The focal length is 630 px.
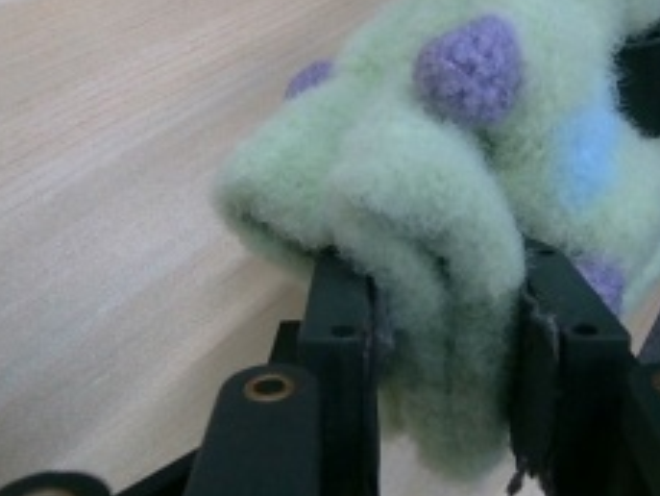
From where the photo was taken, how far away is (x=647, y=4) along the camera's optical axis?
0.12m

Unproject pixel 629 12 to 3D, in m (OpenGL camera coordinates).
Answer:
(0.058, 0.046, -0.116)

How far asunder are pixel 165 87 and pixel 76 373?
0.08 m

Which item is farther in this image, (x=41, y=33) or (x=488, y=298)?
(x=41, y=33)

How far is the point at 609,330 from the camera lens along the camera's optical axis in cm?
6.9

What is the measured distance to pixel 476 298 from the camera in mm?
83

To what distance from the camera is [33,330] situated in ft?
0.44

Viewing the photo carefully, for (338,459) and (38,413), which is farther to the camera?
(38,413)

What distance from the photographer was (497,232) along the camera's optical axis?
0.08m

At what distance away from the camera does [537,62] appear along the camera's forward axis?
0.08 meters

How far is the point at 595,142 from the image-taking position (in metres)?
0.09

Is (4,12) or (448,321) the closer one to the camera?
(448,321)

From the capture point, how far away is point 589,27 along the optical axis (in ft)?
0.35

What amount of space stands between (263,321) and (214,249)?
0.02 metres

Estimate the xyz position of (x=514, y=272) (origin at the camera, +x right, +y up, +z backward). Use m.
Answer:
(0.025, -0.003, -0.082)

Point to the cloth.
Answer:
(453,171)

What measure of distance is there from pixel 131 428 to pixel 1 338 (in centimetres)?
3.1

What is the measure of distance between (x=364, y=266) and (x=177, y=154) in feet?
0.31
